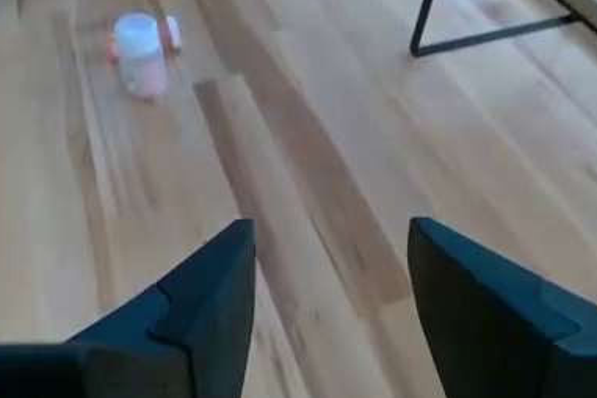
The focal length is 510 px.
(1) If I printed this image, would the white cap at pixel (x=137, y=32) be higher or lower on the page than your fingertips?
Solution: higher
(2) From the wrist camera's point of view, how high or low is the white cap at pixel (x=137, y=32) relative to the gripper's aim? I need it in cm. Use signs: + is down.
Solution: -0.6
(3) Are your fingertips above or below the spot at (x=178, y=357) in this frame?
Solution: above
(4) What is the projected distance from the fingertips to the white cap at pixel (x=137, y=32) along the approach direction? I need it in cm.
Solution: 29.0
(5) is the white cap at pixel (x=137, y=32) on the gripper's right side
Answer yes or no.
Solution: no
